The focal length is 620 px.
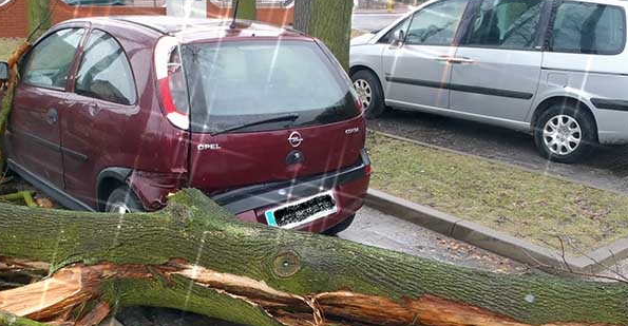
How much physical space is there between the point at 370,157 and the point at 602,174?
239cm

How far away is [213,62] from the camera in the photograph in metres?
3.60

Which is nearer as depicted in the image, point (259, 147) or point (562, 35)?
point (259, 147)

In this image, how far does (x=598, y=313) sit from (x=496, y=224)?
87.2 inches

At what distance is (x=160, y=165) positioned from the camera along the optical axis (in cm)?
344

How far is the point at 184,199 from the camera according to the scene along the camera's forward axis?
3.19m

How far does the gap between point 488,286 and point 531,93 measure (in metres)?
4.52

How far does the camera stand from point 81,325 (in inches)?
120

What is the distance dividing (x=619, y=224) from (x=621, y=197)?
706 millimetres

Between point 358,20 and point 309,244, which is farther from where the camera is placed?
point 358,20

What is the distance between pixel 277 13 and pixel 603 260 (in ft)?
70.2

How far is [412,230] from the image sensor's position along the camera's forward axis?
5.00 m

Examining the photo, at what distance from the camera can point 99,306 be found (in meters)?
3.17

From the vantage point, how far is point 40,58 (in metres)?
4.83

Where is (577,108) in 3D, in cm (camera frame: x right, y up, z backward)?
(279, 58, -664)

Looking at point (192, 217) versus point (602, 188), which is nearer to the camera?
point (192, 217)

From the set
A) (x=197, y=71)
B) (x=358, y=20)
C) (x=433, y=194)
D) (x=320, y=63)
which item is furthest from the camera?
(x=358, y=20)

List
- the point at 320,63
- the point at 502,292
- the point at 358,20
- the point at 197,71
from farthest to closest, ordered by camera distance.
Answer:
the point at 358,20 > the point at 320,63 > the point at 197,71 > the point at 502,292

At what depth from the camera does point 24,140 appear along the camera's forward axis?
4.73 m

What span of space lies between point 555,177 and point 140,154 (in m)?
4.36

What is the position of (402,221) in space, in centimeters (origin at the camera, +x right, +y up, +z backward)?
(74, -48, -519)

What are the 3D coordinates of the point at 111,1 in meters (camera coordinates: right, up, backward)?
(-7.09, 5.65, -21.33)

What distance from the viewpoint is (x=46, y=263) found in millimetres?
3234
